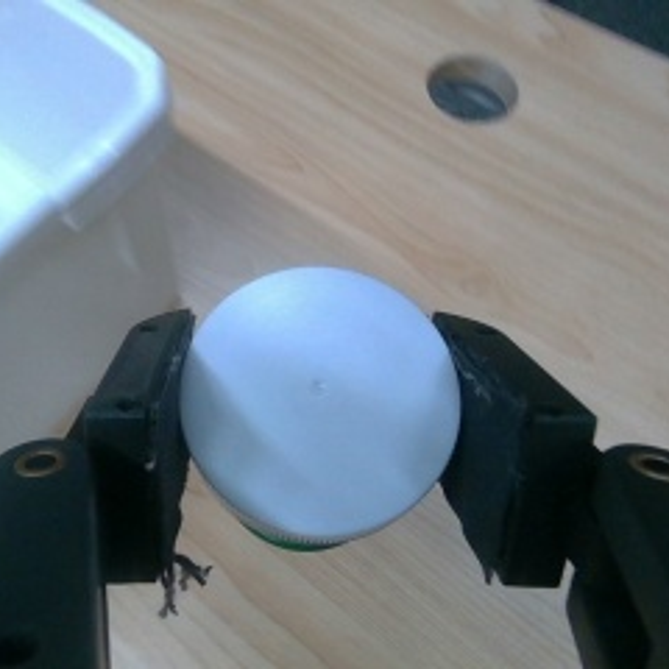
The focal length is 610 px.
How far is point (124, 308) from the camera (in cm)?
23.3
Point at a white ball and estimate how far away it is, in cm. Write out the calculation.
Location: (319, 383)
Edge pixels: (243, 287), (396, 516)
Apparent size = sqrt((396 - 243)^2 + (516 - 287)^2) = 275 px
True size ≈ 4.1 cm
Depth = focal length * true size / apparent size = 610 * 4.1 / 275 = 9.1 cm
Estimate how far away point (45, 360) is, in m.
0.211
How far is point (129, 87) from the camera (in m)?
0.177
